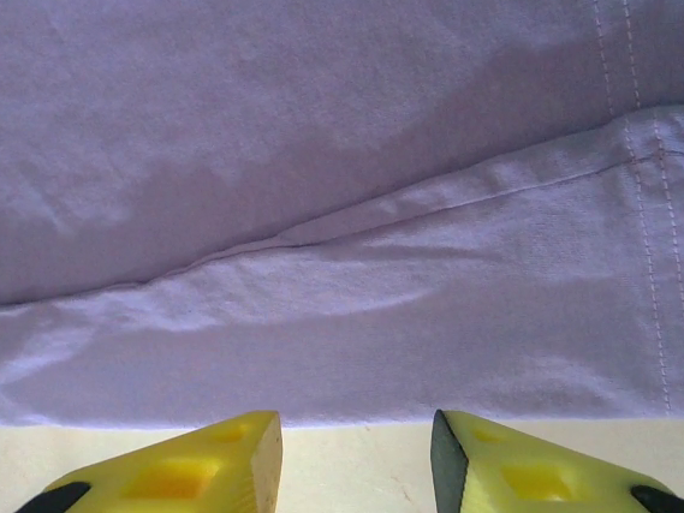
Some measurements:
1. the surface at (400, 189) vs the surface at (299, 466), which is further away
the surface at (299, 466)
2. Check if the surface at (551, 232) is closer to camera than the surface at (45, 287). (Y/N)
Y
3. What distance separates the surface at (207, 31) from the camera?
16.2 cm
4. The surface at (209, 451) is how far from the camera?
7.3 cm
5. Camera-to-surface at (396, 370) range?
17.5 cm
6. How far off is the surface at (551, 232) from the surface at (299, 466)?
14.7 cm
